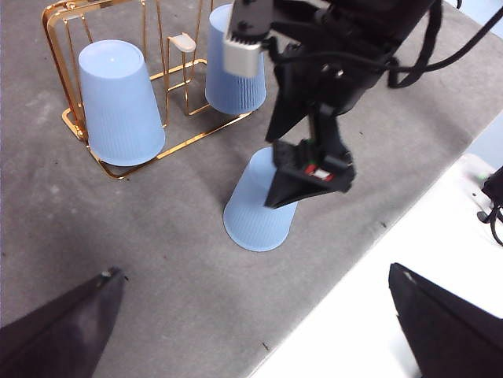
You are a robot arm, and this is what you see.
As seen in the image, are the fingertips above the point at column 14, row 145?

No.

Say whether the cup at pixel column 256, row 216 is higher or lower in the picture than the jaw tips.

Higher.

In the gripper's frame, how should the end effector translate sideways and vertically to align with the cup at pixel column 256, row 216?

Left by 2 mm and down by 89 mm.

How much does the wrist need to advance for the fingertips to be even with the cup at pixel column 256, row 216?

239 mm.

